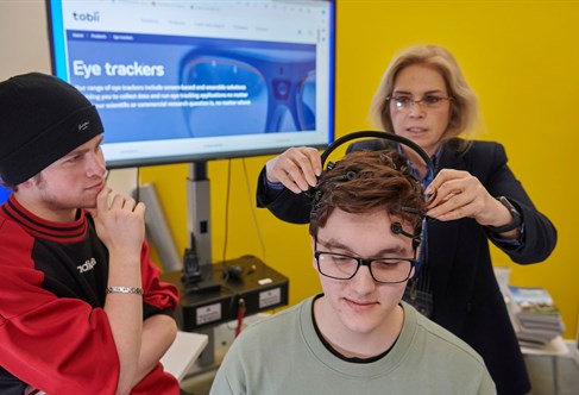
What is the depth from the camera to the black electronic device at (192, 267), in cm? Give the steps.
Opposite edges: (191, 233), (218, 291)
True size across the view ~ 27.0 cm
Apparent size = sqrt((218 - 191)**2 + (291 - 233)**2) = 64 px
Focal length ~ 500 px
Depth = focal length * true size / apparent size = 500 * 27.0 / 64 = 210.9 cm
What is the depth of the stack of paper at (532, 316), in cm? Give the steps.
Opposite edges: (536, 288), (536, 345)
True size across the view ~ 27.9 cm
Apparent size = 345 - 288 = 57 px
Depth = focal length * true size / apparent size = 500 * 27.9 / 57 = 244.7 cm
